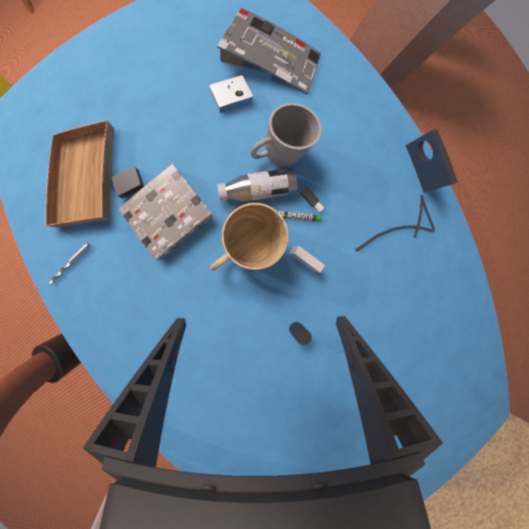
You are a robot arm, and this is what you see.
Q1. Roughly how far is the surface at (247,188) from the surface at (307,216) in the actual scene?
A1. About 122 millimeters.

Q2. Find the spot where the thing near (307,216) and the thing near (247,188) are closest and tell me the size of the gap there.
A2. About 26 millimeters.

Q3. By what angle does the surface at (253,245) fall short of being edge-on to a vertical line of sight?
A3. About 90°.

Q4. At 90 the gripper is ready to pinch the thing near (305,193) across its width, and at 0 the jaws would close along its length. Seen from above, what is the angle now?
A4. About 48°.

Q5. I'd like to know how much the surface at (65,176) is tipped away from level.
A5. About 0°.

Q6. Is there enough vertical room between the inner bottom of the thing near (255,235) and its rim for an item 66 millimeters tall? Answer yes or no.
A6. Yes.

